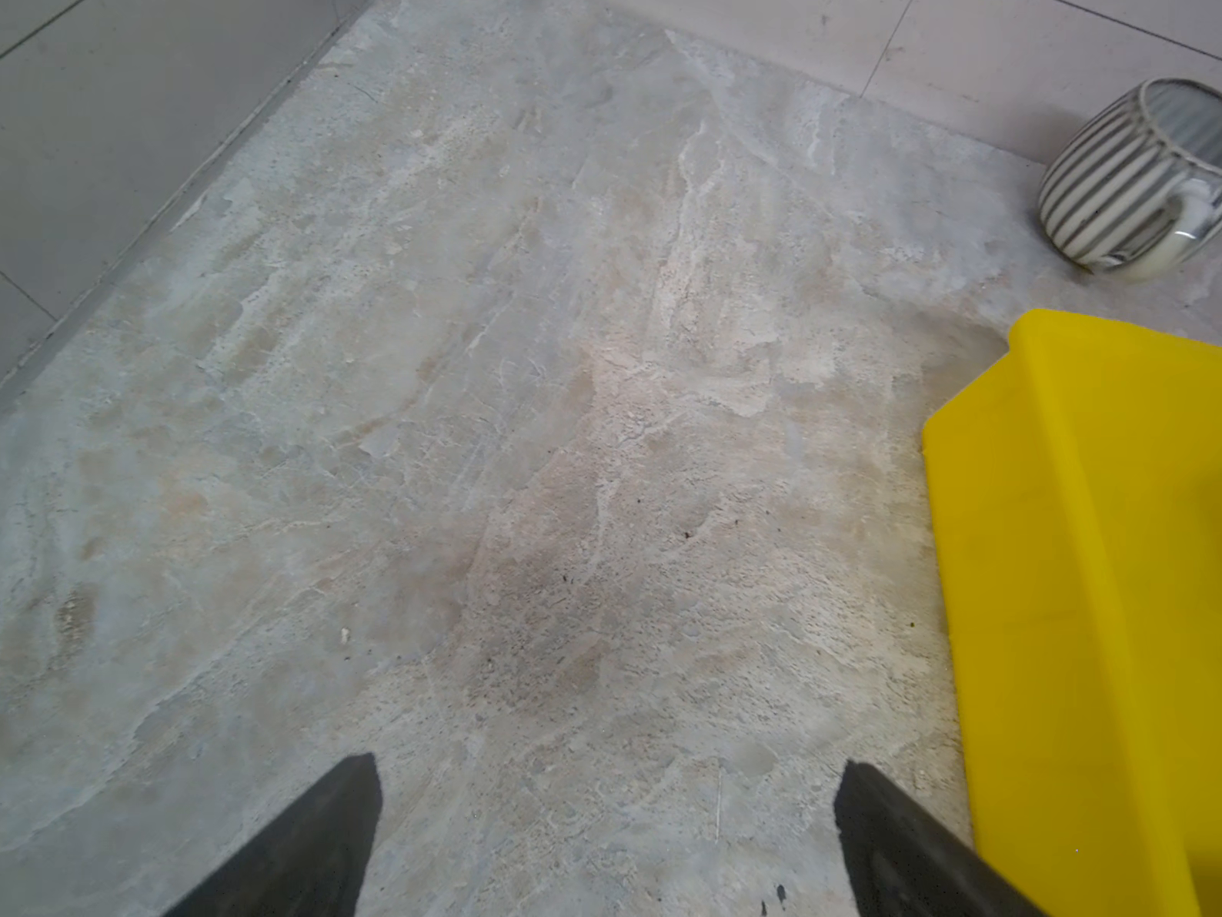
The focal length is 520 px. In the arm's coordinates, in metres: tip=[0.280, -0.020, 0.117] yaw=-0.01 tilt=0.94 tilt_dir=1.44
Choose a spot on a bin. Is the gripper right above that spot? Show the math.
Bin: pixel (1135, 554)
Where the gripper would land: (573, 751)
Offset right in the image ~ 0.275 m
Offset up in the image ~ 0.080 m
Image right, in the arm's axes = (cos(yaw), sin(yaw)) = (cos(-0.01), sin(-0.01)) = (1.000, -0.010)
Image up, in the arm's axes = (-sin(yaw), cos(yaw)) = (0.010, 1.000)
Move = offset right * image right + offset up * image up = 0.275 * (1.000, -0.010) + 0.080 * (0.010, 1.000) = (0.276, 0.077) m
Target = tip + move = (0.280, -0.020) + (0.276, 0.077) = (0.556, 0.057) m
Length of the move = sqrt(0.276**2 + 0.077**2) = 0.287 m
Lined up (within 0.02 m)? 0.287 >= 0.02, so no
